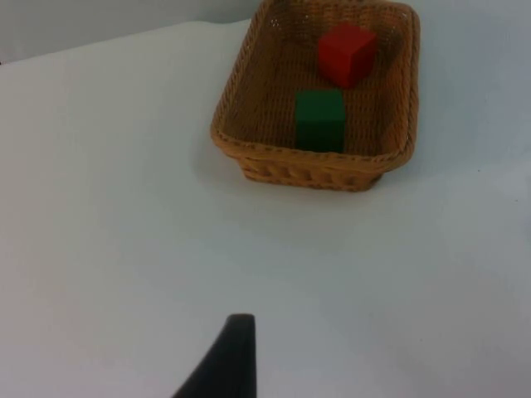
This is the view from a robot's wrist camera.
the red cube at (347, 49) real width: 7.2 centimeters
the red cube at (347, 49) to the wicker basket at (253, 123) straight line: 13.6 centimeters
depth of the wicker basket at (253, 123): 56.4 centimeters
